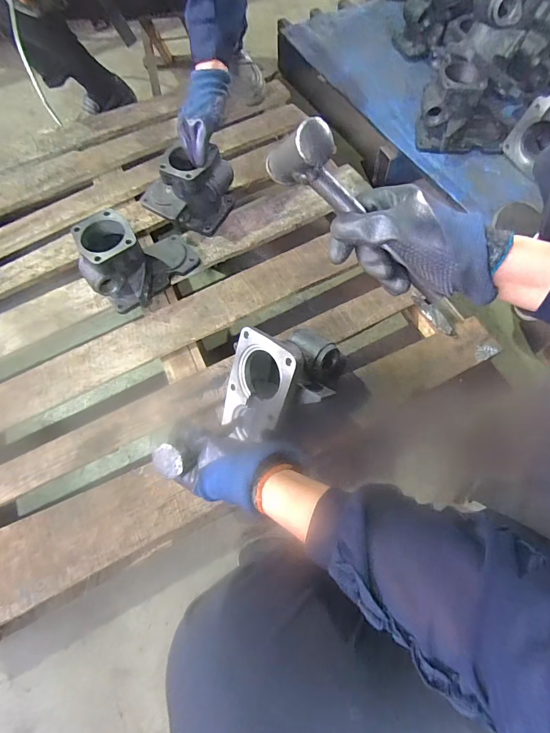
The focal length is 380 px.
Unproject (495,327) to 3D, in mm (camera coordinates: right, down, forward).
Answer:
(365, -65, 628)

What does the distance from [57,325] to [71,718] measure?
24.66 inches

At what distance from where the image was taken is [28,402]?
64.7 centimetres

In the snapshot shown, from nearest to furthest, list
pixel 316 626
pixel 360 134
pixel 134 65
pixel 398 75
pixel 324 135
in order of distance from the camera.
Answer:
pixel 316 626 → pixel 324 135 → pixel 398 75 → pixel 360 134 → pixel 134 65

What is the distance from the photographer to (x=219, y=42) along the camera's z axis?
624 millimetres

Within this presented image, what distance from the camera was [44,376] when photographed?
65.8 cm

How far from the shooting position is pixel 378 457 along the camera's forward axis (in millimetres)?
702

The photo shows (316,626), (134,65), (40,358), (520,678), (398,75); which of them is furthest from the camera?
(134,65)

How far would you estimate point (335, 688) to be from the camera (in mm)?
234

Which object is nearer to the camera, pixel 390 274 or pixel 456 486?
pixel 390 274

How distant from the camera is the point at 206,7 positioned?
23.03 inches

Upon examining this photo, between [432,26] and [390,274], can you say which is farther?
[432,26]

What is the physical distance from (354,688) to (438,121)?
0.931m

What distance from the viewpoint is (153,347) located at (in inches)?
26.68

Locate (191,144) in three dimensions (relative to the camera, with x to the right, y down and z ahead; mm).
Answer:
(-147, -394, 672)

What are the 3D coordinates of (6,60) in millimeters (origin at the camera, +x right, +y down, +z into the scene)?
(-897, -1024, 1268)

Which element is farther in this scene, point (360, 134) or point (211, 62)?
point (360, 134)

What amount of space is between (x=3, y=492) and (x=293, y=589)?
0.536 metres

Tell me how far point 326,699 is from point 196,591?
471 mm

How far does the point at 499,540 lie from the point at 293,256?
61.5 centimetres

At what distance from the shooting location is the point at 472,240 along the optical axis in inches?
11.88

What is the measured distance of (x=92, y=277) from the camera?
0.619 meters

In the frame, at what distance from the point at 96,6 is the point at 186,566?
1.191 metres
